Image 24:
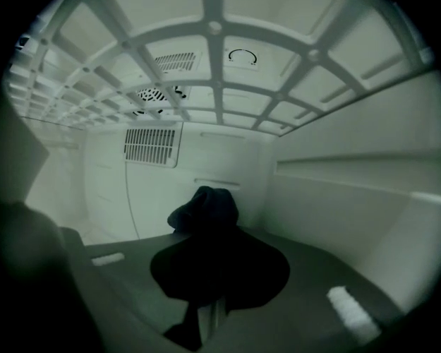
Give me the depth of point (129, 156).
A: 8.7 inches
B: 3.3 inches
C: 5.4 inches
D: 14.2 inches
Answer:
C
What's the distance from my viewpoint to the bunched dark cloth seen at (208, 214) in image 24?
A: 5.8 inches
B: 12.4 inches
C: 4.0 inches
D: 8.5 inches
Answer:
C
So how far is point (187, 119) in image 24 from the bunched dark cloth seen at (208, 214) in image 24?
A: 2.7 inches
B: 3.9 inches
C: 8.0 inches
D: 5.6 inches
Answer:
B
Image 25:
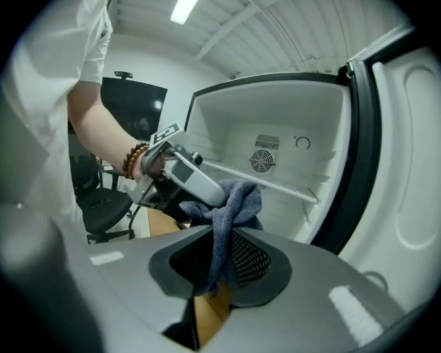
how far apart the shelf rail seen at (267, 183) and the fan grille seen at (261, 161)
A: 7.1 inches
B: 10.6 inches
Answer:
A
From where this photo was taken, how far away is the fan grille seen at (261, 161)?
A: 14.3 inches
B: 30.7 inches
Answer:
A
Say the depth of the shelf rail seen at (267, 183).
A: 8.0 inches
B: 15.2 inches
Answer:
A
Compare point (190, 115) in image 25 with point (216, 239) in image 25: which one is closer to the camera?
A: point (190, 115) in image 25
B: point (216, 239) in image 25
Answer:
B
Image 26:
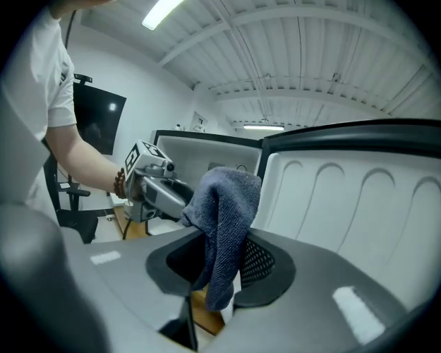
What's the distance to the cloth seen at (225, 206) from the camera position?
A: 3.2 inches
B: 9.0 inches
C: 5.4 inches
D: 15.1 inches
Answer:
A
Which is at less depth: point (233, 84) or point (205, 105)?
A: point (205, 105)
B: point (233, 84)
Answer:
B
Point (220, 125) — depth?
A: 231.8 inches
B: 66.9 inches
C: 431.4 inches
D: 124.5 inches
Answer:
D
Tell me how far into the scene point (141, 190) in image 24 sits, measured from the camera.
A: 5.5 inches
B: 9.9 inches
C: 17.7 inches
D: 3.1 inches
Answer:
A
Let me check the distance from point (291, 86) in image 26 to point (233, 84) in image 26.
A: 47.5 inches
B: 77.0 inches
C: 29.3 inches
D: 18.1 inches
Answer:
A
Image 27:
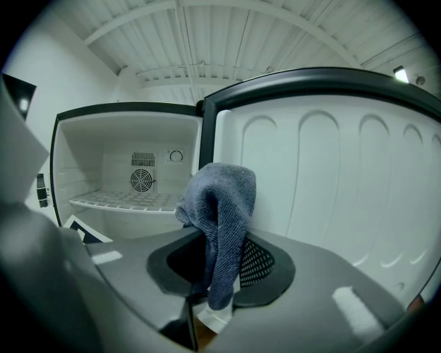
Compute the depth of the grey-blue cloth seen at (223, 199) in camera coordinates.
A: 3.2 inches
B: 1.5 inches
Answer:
A
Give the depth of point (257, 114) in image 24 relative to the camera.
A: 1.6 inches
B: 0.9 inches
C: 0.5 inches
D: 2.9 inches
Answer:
D
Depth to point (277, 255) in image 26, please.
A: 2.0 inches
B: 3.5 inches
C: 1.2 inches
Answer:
A
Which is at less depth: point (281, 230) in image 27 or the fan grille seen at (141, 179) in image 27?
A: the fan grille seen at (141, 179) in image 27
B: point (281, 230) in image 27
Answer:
B
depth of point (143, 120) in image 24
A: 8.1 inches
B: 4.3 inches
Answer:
B
